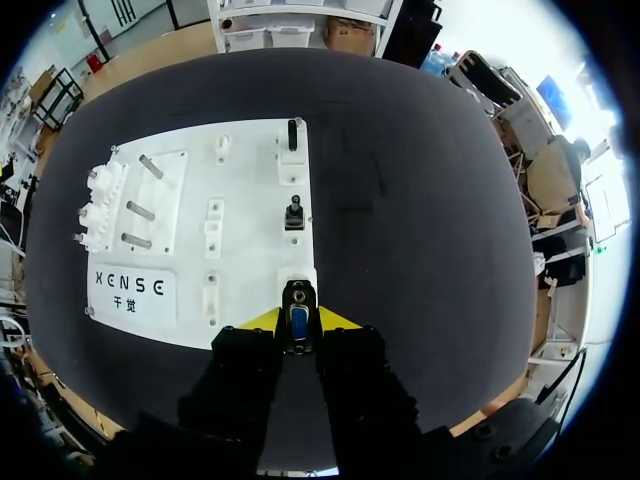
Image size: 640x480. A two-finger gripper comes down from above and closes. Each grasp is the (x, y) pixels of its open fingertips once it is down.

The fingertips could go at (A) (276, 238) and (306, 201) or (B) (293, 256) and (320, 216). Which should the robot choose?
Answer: A

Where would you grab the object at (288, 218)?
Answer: [[273, 218], [314, 219]]

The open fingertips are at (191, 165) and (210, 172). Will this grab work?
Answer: No

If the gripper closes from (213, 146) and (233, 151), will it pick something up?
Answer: Yes

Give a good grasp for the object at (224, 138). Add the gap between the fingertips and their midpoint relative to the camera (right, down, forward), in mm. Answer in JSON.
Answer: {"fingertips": [[208, 150], [237, 148]], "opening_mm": 34, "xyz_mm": [-95, -93, 208]}

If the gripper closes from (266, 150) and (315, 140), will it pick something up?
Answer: Yes

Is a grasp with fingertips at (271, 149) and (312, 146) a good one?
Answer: Yes

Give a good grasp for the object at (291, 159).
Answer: [[265, 150], [317, 145]]

